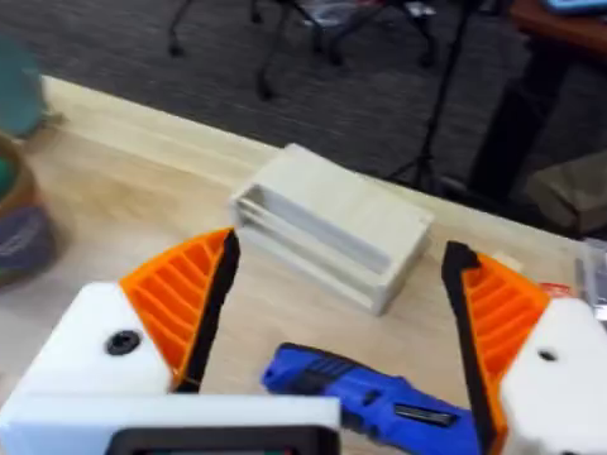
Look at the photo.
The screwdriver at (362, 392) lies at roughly 37cm from the camera.
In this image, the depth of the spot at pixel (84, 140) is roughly 60cm.
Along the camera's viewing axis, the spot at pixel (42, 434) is 10cm out.
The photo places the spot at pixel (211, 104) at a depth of 209cm.
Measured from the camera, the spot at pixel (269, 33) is 246cm away.
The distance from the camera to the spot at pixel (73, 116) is 63cm.
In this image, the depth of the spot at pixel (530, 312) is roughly 14cm.
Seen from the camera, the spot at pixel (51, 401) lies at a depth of 10cm.
